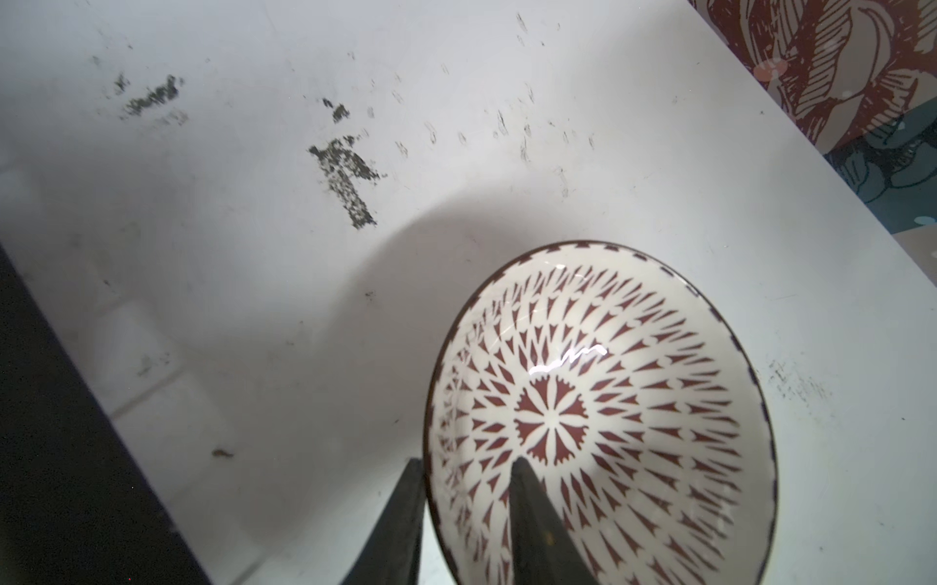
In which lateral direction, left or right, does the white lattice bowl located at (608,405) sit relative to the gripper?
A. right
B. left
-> A
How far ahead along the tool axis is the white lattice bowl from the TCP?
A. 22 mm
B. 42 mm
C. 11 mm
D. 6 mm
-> B
